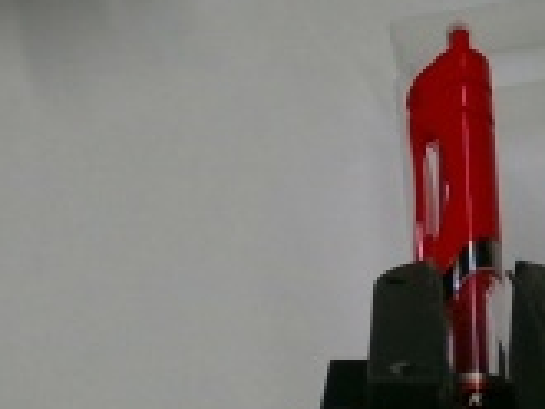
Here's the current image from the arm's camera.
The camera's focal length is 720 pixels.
Give me the depth of the red pen located at (x=460, y=186). In millimetres, please. Answer in JSON.
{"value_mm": 97}
What's the depth of point (x=156, y=196) in this frame (millimetres)? Answer in JSON.
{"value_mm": 262}
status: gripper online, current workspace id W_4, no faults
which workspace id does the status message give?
the workspace id is W_4.
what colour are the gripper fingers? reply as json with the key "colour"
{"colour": "black"}
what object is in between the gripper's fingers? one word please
pen
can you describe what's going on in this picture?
a red pen is standing upright between the two dark fingers of a gripper, over on the right side of the view. behind it is a plain, pale grey surface, and most of the left side is empty.
